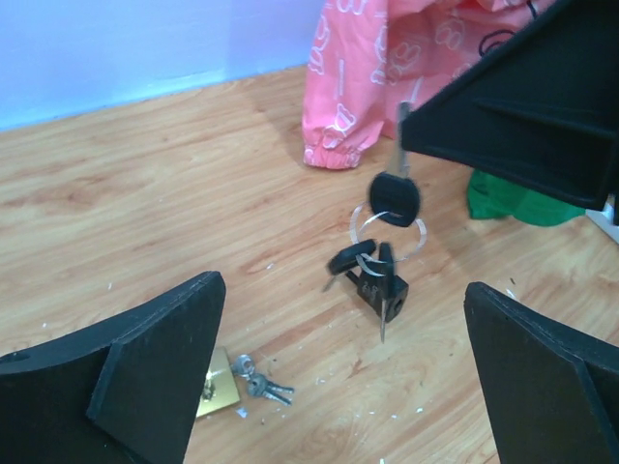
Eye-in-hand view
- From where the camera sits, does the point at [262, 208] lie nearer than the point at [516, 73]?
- no
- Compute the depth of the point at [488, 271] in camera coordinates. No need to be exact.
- 500 mm
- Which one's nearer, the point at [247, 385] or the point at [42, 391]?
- the point at [42, 391]
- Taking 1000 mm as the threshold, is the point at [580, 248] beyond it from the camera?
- no
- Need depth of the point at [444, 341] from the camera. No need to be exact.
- 435 mm
